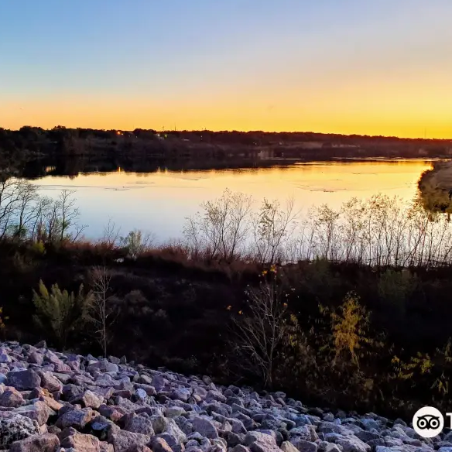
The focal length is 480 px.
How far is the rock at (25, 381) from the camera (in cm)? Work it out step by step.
Endpoints: (7, 381), (40, 378)
Physical size ≈ 31.3 cm
Size in the image = √((40 - 7)² + (381 - 378)²) = 33 px
Depth = focal length · physical size / size in the image = 480 · 31.3 / 33 = 455.3 cm
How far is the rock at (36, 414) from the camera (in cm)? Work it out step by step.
Endpoints: (15, 408), (46, 423)
Physical size ≈ 26.4 cm
Size in the image = √((46 - 15)² + (423 - 408)²) = 34 px
Depth = focal length · physical size / size in the image = 480 · 26.4 / 34 = 372.7 cm
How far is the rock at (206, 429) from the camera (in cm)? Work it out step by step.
Endpoints: (192, 420), (218, 433)
Physical size ≈ 27.7 cm
Size in the image = √((218 - 192)² + (433 - 420)²) = 29 px
Depth = focal length · physical size / size in the image = 480 · 27.7 / 29 = 458.5 cm
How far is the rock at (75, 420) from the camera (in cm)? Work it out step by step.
Endpoints: (58, 417), (93, 417)
Physical size ≈ 27.9 cm
Size in the image = 93 - 58 = 35 px
Depth = focal length · physical size / size in the image = 480 · 27.9 / 35 = 382.6 cm
